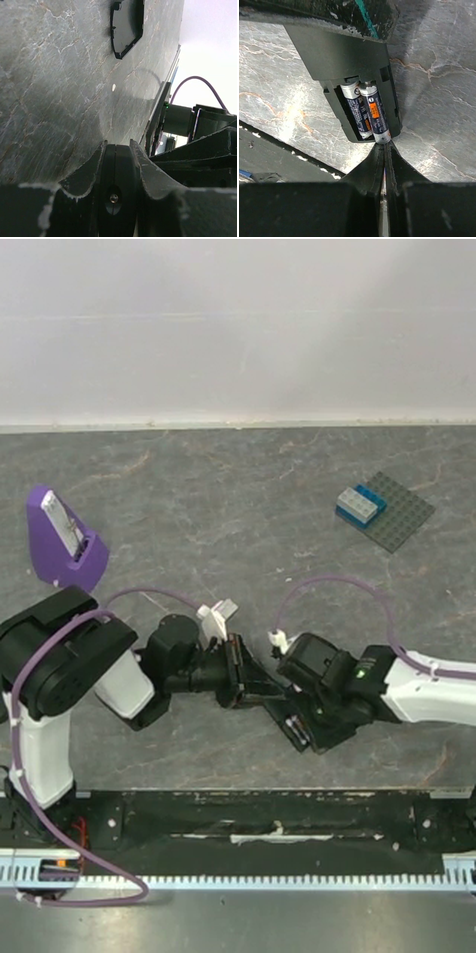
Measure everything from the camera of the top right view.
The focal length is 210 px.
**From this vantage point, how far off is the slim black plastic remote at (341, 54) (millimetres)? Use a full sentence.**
The slim black plastic remote at (341, 54) sits 91 millimetres from the camera.

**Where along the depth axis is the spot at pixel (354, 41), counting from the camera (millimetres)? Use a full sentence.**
The estimated depth of the spot at pixel (354, 41) from the camera is 87 millimetres.

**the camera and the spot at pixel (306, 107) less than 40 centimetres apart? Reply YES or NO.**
YES

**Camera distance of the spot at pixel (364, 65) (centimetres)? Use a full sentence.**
Looking through the camera, the spot at pixel (364, 65) is about 9.6 centimetres away.

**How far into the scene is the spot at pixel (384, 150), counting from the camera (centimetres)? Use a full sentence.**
The camera sees the spot at pixel (384, 150) at a depth of 12.0 centimetres.

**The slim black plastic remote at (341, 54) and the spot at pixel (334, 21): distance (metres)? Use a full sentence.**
A straight line from the slim black plastic remote at (341, 54) to the spot at pixel (334, 21) would be 0.018 metres long.

